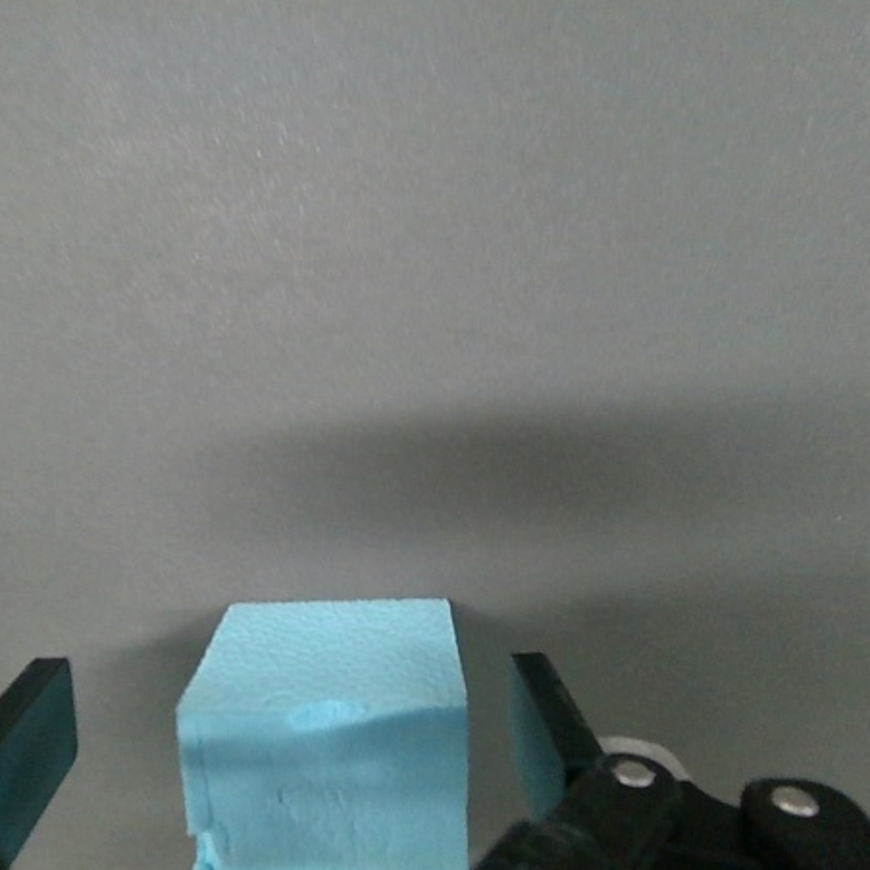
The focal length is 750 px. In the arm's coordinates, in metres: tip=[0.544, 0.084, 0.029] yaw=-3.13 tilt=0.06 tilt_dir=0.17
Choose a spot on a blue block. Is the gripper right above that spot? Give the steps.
Blue block: at (326, 724)
Where the gripper would land: (294, 704)
Offset right in the picture ≈ 0.009 m
Offset up in the picture ≈ 0.010 m (measured parallel to the ground, though from here the point appears below the landing spot)
Picture right, in the arm's axes = (cos(yaw), sin(yaw)) = (cos(-3.13), sin(-3.13)) = (-1.000, -0.012)
Picture up, in the arm's axes = (-sin(yaw), cos(yaw)) = (0.012, -1.000)
Move = offset right * picture right + offset up * picture up = 0.009 * (-1.000, -0.012) + 0.010 * (0.012, -1.000) = (-0.009, -0.010) m
New position = tip + move = (0.544, 0.084) + (-0.009, -0.010) = (0.535, 0.074) m
Length of the move = sqrt((-0.009)^2 + (-0.010)^2) = 0.013 m
Lined up (within 0.02 m)? 0.013 < 0.02, so yes
